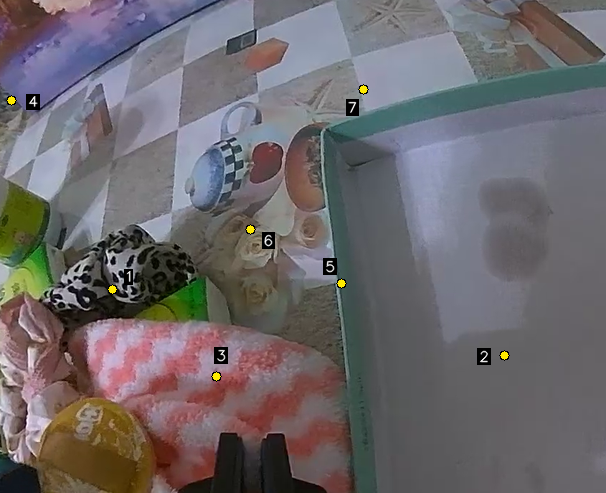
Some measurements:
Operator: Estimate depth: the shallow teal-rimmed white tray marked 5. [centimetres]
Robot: 15.7
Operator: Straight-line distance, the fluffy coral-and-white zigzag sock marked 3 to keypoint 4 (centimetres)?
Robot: 51.1
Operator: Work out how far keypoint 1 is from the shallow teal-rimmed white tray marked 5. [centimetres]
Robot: 10.8
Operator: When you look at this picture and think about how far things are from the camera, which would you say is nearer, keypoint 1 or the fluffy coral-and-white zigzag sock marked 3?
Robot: fluffy coral-and-white zigzag sock marked 3
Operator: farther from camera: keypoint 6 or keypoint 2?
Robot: keypoint 6
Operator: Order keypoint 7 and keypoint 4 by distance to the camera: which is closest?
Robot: keypoint 7
